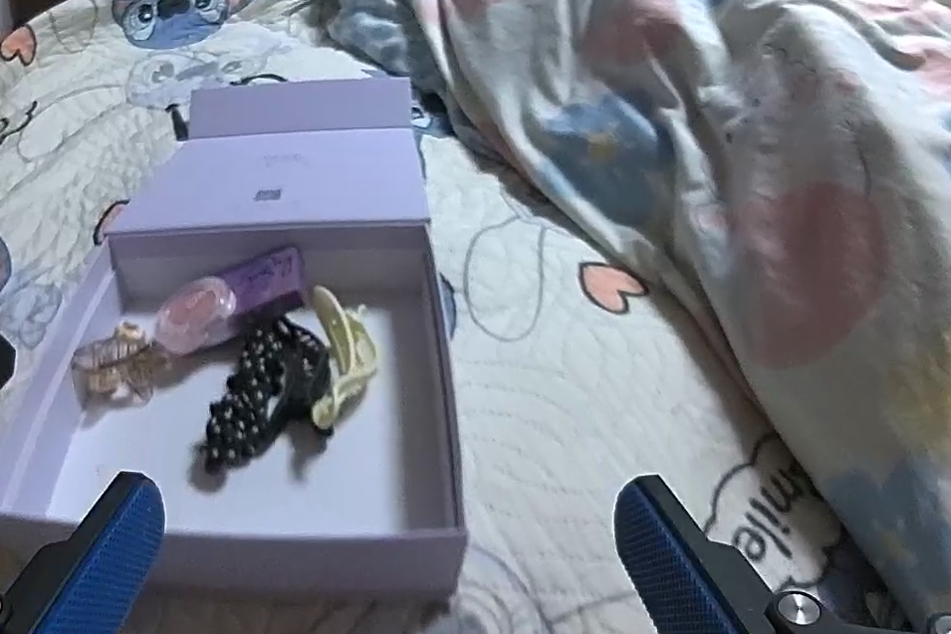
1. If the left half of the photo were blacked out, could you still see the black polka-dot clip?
No
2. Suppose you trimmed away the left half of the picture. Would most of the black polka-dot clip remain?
No
